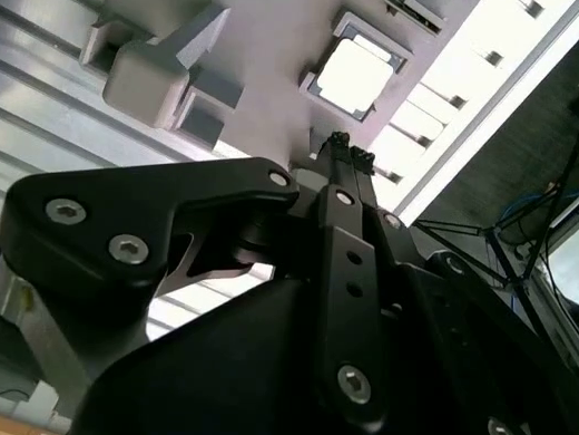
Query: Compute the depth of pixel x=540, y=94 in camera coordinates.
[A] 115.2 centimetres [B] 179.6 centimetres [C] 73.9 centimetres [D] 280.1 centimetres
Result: [A] 115.2 centimetres
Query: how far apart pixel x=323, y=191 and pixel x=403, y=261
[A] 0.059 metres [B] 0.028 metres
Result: [B] 0.028 metres
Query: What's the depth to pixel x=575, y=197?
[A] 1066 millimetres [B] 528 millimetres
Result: [A] 1066 millimetres
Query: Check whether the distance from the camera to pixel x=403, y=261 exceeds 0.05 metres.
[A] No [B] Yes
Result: [B] Yes
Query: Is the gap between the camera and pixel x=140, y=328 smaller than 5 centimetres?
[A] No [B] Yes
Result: [A] No
